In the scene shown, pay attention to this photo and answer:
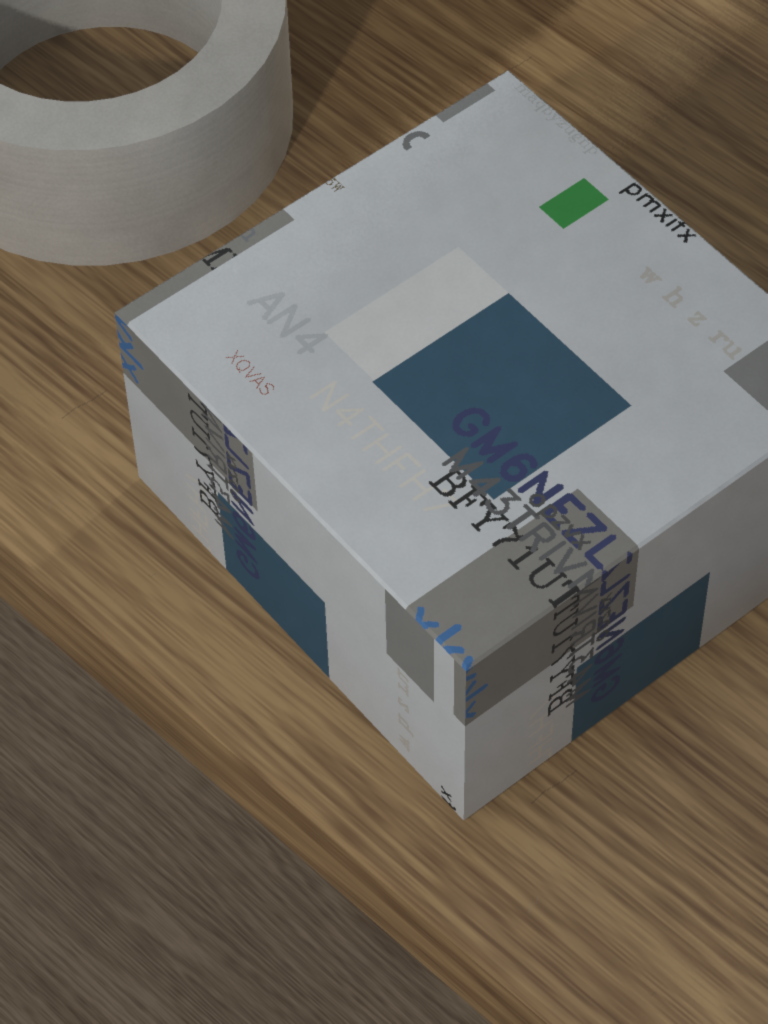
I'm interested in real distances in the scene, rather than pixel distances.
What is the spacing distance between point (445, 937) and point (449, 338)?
0.477 feet

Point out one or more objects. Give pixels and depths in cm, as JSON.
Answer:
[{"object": "box", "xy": [469, 433], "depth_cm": 67.4}]

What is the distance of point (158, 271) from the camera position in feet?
2.615

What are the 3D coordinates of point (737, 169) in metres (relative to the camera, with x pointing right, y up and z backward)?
(0.102, 0.099, -0.816)

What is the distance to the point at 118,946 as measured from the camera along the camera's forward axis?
1.702m

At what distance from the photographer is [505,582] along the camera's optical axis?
2.131ft

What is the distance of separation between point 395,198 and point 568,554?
0.117m

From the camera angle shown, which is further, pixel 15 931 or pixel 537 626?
pixel 15 931

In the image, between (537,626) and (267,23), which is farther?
(267,23)

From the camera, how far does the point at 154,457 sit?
0.735 metres

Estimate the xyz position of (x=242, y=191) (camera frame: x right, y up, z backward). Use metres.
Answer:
(-0.040, 0.091, -0.802)

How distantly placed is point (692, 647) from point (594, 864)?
0.066 m

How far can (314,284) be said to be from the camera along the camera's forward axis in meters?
0.701

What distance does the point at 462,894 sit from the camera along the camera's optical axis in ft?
2.241

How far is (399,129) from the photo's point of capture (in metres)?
0.826

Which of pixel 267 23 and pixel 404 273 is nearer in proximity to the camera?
pixel 404 273

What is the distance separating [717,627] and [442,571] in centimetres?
10.0

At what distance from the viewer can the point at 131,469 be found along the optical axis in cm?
75.7
